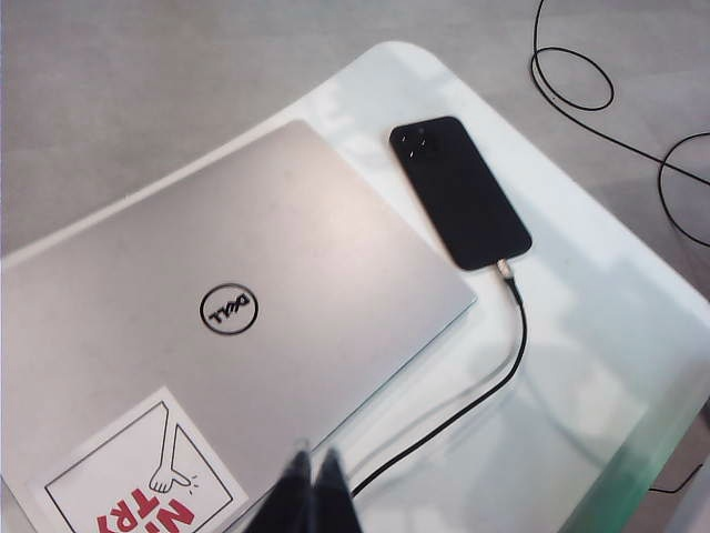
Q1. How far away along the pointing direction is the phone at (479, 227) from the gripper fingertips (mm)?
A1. Approx. 355 mm

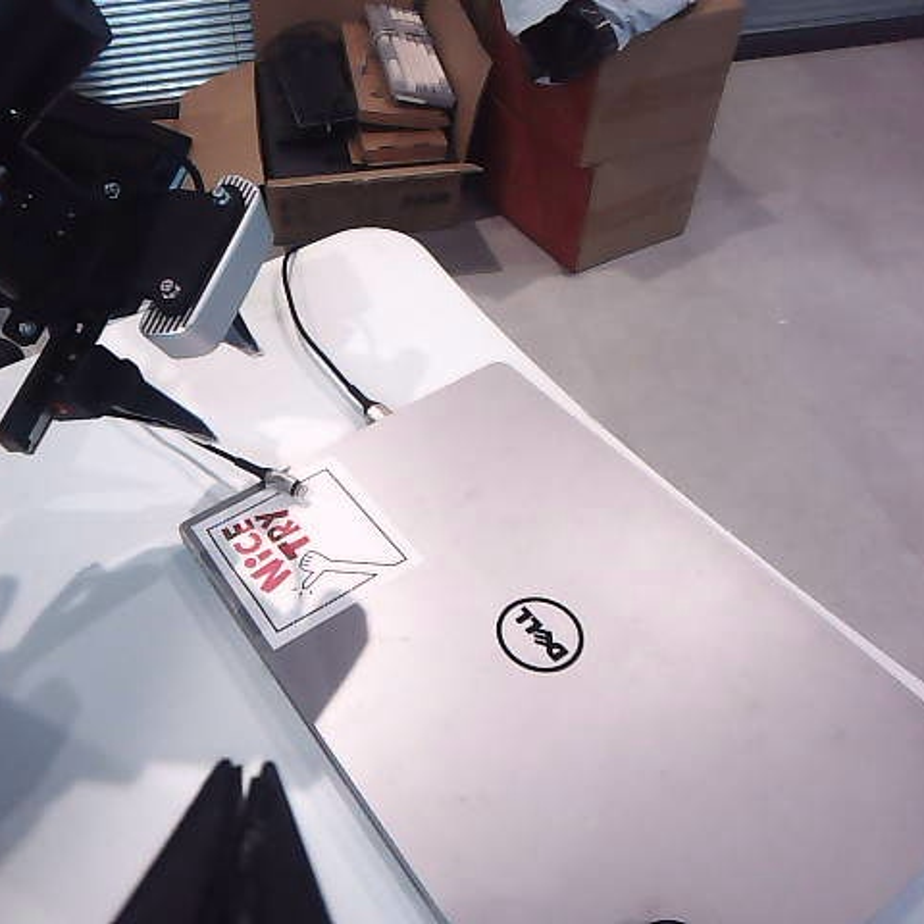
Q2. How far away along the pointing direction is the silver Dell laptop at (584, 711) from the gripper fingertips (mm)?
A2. Approx. 214 mm

